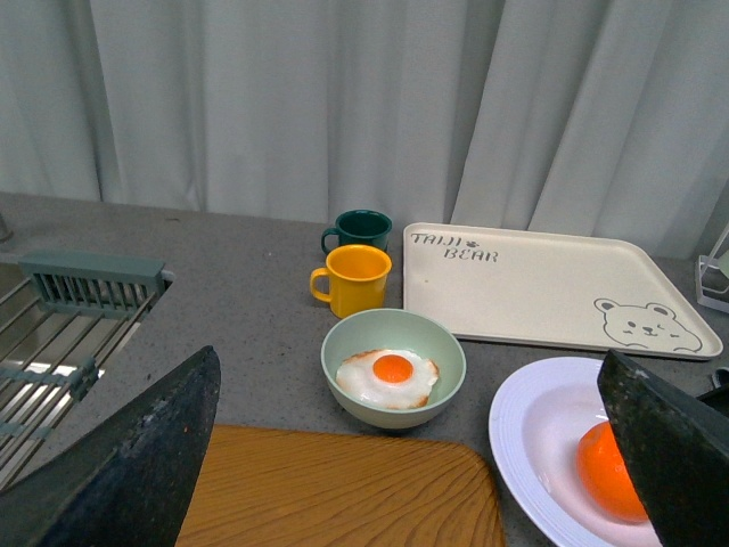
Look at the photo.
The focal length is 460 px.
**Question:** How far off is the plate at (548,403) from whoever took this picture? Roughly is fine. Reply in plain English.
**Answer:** From where the picture was taken, the plate at (548,403) is about 43 centimeters away.

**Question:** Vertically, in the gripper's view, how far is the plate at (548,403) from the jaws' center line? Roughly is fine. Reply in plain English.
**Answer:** Seen from the wrist camera, the plate at (548,403) sits off the gripper axis vertically, at 25 centimeters down.

